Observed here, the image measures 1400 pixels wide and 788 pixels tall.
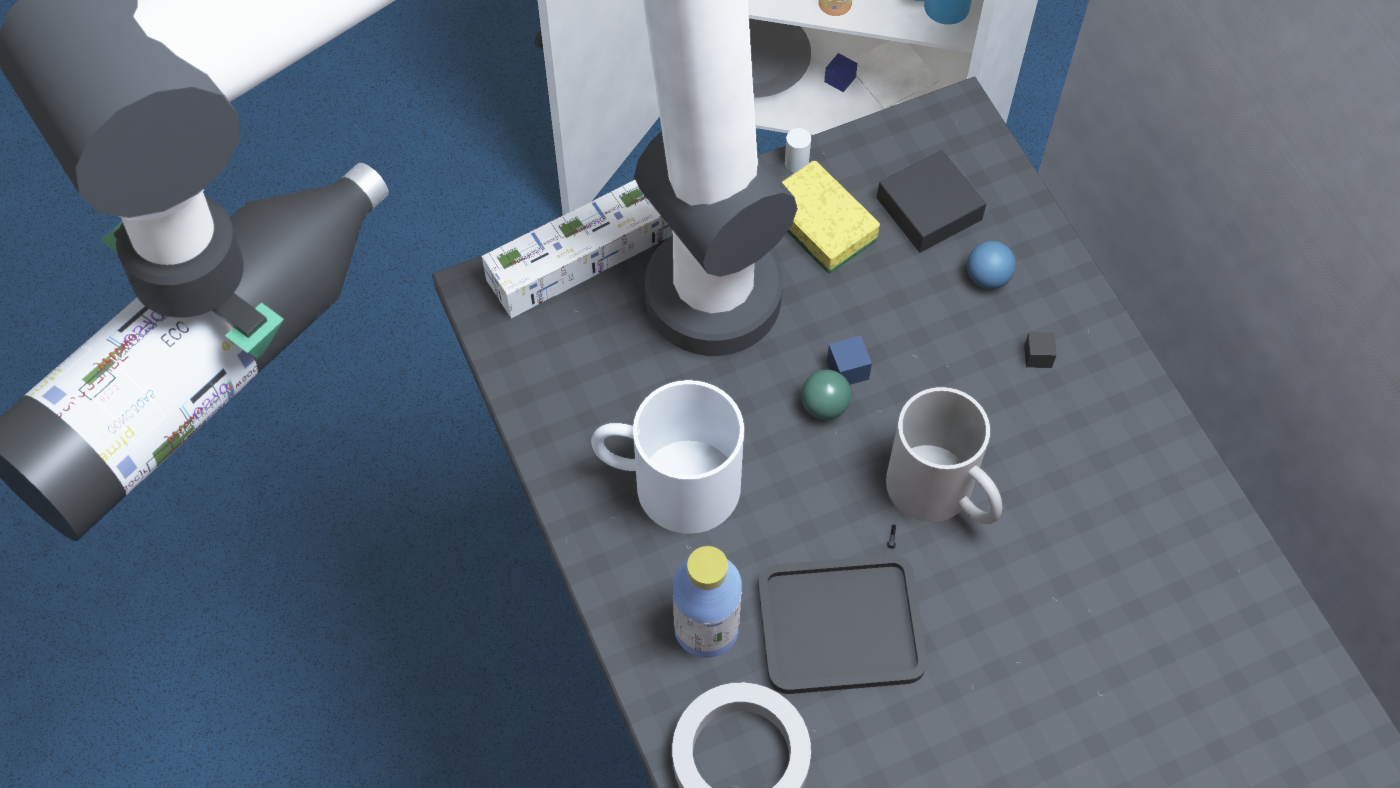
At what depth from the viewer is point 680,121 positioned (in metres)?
1.28

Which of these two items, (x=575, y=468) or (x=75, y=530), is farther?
(x=575, y=468)

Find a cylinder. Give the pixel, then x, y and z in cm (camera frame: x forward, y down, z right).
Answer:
(797, 149), at (160.2, -22.3, 8.9)

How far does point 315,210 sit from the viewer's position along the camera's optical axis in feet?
3.83

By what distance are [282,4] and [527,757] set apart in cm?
152.7

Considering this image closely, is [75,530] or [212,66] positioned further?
[75,530]

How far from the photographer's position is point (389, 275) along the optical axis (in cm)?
264.7

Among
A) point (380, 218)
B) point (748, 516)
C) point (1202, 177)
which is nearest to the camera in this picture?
point (748, 516)

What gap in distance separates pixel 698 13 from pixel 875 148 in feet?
1.70

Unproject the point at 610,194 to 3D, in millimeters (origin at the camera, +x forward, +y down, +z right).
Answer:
(1572, -178, -80)

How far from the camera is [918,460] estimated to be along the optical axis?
4.533ft

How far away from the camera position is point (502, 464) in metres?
2.50

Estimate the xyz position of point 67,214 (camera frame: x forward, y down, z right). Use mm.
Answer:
(2697, -275, -969)

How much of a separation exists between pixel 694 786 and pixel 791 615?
6.58 inches

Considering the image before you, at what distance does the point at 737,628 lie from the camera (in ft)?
4.59

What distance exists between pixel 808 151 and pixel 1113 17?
31.9cm

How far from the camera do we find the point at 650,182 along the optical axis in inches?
55.55

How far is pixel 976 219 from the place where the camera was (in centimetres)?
160.2
